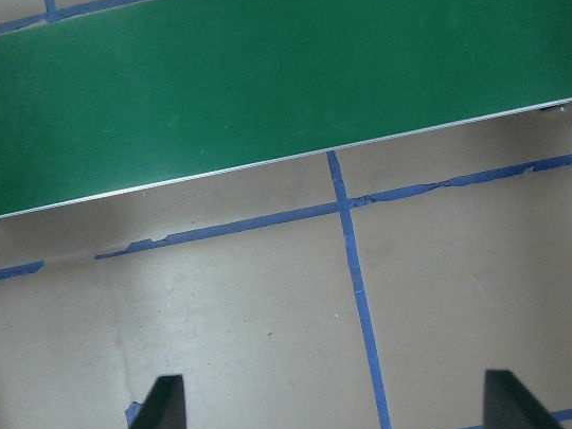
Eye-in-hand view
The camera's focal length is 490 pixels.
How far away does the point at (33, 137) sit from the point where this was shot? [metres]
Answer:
The point at (33, 137) sits 0.417 metres from the camera.
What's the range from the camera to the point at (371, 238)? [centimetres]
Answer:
The point at (371, 238) is at a depth of 47.8 centimetres.
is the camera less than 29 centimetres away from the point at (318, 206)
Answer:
No.
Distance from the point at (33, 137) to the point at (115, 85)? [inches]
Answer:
The real-world distance between the point at (115, 85) and the point at (33, 137) is approximately 3.3 inches.
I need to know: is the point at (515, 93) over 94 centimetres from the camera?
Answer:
No.
